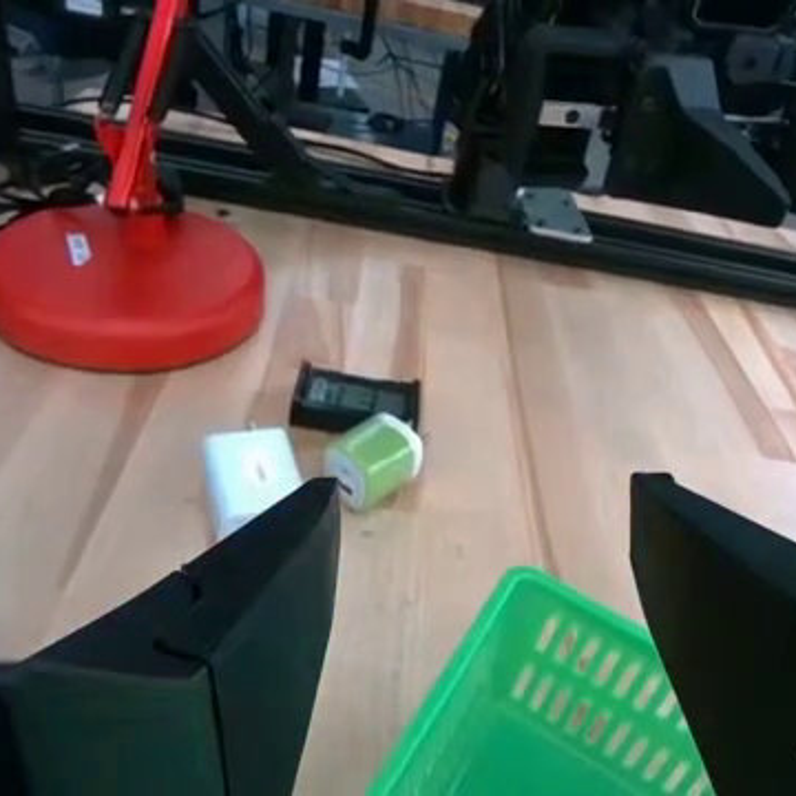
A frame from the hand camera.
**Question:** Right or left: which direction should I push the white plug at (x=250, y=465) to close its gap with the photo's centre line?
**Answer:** right

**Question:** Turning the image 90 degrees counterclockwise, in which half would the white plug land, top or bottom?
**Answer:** bottom

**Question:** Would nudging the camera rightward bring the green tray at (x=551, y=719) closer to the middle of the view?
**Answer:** yes

